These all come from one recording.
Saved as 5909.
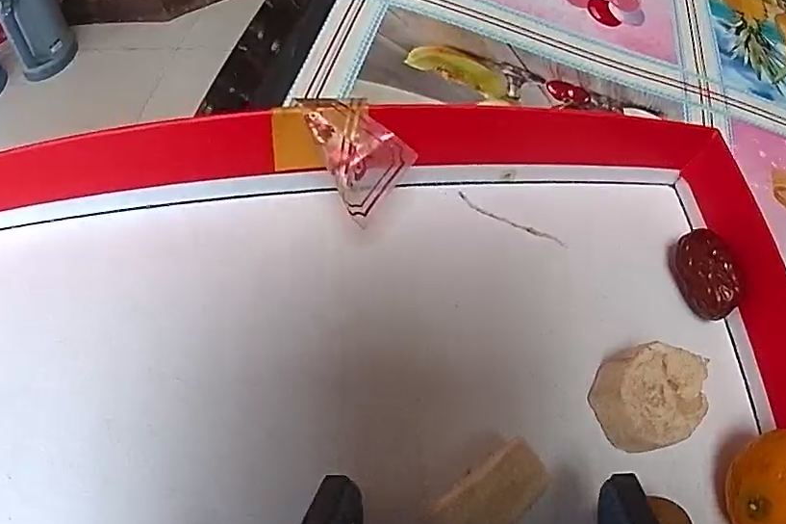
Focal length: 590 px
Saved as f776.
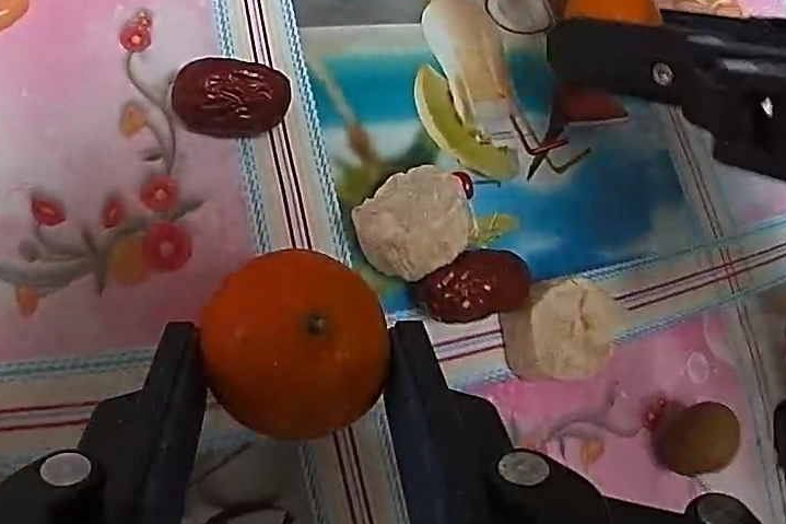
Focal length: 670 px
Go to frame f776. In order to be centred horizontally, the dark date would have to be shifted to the right.
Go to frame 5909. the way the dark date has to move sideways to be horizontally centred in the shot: left.
